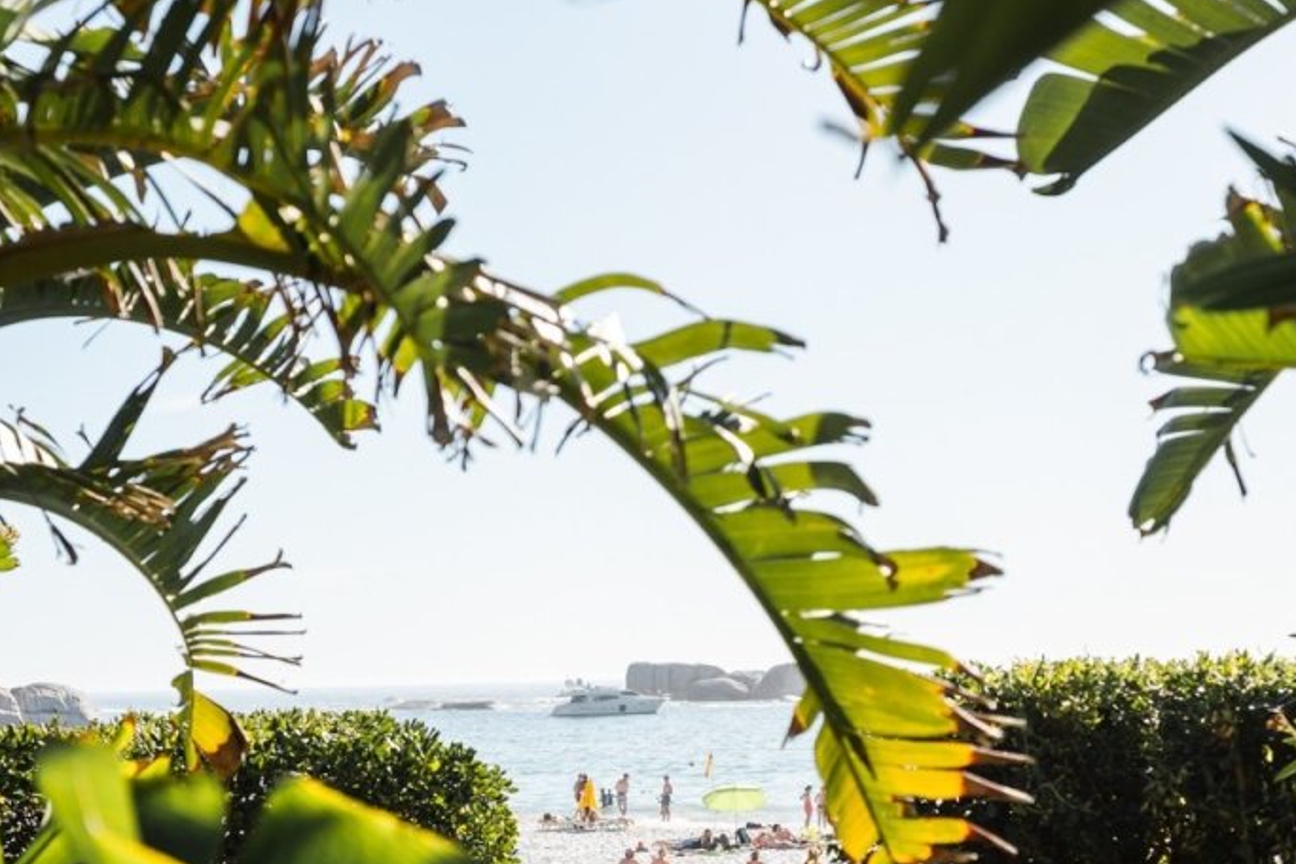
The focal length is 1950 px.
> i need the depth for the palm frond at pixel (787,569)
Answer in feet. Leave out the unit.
11.9
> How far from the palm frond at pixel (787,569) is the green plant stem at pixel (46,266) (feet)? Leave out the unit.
4.6
